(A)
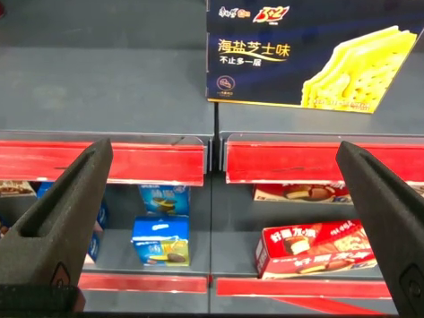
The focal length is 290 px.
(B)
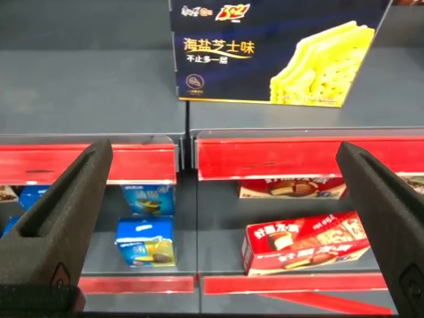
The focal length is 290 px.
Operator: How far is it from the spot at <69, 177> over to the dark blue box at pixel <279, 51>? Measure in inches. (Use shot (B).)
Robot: 7.9
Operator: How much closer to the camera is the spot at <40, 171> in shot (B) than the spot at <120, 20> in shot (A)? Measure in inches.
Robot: 5.0
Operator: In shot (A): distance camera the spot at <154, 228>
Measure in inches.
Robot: 19.9
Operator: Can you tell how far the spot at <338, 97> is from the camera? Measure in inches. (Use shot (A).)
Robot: 10.5
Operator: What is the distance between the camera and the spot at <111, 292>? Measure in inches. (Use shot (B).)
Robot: 23.5
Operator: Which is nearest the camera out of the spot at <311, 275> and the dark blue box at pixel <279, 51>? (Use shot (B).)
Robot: dark blue box at pixel <279, 51>
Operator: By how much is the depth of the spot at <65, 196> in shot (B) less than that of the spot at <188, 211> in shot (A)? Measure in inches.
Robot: 21.6
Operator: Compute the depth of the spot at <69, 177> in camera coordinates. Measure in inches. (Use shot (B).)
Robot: 3.7
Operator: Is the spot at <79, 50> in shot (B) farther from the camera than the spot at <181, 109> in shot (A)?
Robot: yes
